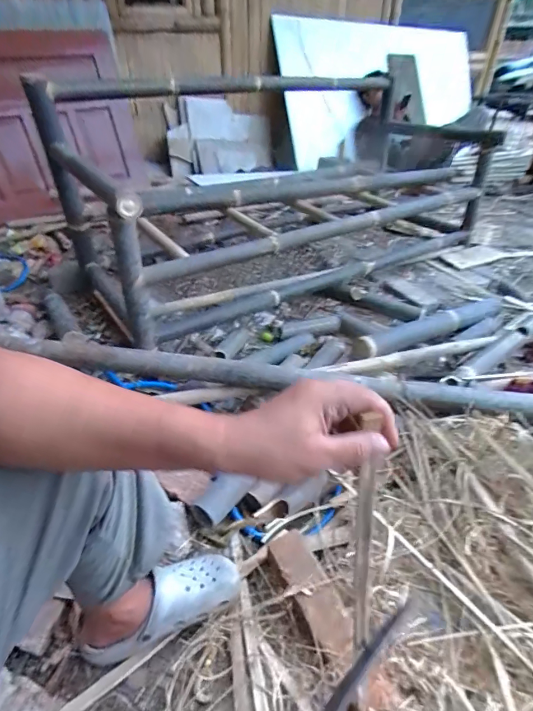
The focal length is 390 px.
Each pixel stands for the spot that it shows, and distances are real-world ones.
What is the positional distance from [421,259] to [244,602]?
5.315 ft

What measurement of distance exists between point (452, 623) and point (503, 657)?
0.247 ft

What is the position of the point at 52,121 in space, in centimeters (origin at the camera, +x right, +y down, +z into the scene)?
(-64.1, -70.1, 117.8)

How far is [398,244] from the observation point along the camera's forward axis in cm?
201.1

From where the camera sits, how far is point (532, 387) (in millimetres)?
1113

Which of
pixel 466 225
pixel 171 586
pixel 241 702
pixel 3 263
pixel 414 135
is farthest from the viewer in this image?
pixel 414 135

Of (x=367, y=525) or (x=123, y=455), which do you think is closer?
(x=123, y=455)

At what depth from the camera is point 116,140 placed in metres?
2.068

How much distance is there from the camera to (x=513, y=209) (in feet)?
7.903

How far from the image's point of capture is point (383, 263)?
1615 millimetres

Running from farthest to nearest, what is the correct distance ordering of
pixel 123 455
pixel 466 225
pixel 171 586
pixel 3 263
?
pixel 466 225 > pixel 3 263 > pixel 171 586 > pixel 123 455

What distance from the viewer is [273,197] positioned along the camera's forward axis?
173.7 cm

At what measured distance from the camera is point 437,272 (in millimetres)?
1751

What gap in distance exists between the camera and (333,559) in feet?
2.526

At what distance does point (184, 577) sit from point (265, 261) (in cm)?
142.0

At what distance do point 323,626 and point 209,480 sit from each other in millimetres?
382

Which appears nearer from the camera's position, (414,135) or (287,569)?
(287,569)

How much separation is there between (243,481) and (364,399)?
63.0 cm

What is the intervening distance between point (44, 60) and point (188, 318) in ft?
4.985

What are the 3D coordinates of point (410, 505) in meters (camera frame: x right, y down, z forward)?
(0.295, 0.306, 0.804)

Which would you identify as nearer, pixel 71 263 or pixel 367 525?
pixel 367 525

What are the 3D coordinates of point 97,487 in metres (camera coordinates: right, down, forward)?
(-0.181, 0.141, 0.420)

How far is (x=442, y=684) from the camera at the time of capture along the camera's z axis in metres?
0.569
